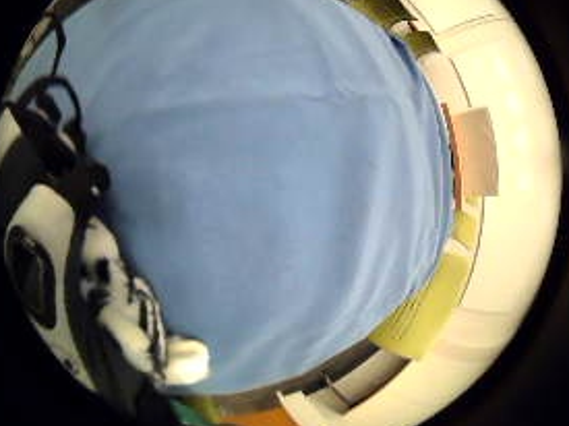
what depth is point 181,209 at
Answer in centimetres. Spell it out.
six centimetres
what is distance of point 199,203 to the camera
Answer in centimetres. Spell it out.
six centimetres
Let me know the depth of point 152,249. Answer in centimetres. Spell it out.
five centimetres
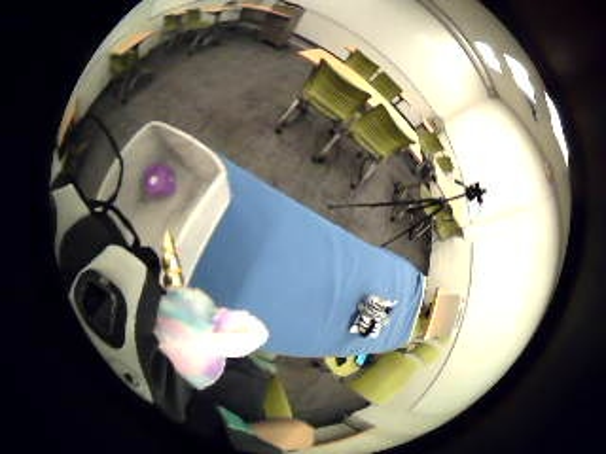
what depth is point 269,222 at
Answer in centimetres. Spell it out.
thirty-nine centimetres
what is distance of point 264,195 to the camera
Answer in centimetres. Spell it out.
forty centimetres
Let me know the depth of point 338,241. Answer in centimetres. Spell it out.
forty-eight centimetres
